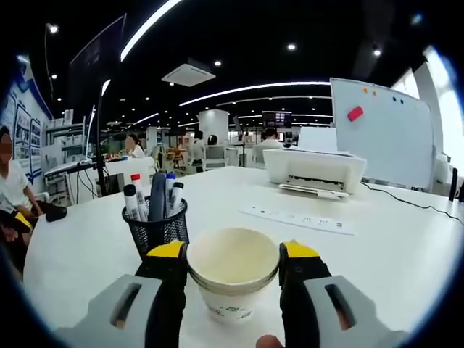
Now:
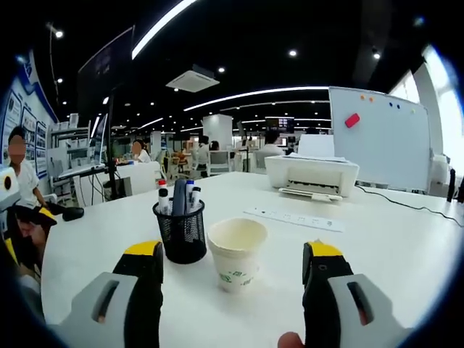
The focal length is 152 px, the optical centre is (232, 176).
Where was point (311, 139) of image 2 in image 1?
[312, 132]
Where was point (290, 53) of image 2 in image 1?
[288, 47]
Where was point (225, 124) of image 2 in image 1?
[221, 119]
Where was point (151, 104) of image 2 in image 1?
[146, 98]
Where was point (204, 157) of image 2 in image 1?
[199, 153]
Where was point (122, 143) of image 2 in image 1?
[118, 139]
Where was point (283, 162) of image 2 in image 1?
[283, 154]
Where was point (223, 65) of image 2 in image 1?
[220, 58]
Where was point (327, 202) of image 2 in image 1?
[333, 200]
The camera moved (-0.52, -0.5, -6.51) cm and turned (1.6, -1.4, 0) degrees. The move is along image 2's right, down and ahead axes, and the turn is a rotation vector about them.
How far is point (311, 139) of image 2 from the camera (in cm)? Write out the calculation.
Same point in image 1: (312, 132)
Lens distortion: too large to triangulate
Estimated depth ≈ 83.0 cm
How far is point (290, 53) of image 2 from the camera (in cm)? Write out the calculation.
Same point in image 1: (288, 47)
Lens distortion: too large to triangulate
Estimated depth ≈ 178.3 cm
